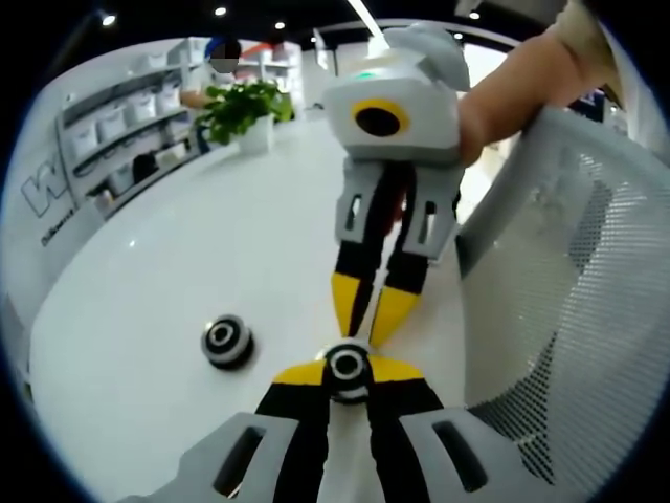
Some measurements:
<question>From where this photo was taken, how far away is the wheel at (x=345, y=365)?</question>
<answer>0.123m</answer>
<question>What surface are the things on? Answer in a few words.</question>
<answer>A smooth white tabletop.</answer>
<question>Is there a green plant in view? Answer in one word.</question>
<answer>Yes</answer>
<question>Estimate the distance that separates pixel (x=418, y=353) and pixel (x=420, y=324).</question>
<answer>0.025m</answer>
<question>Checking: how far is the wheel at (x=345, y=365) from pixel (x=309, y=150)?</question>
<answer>0.625m</answer>
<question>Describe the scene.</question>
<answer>Two grippers with black and yellow fingertips meet at a small round black and silver part on a white table, and a similar part sits to the left. A person's arm reaches in to hold the far gripper, beside a grey mesh object on the right. In the background are a green potted plant and shelves holding light-coloured bins.</answer>
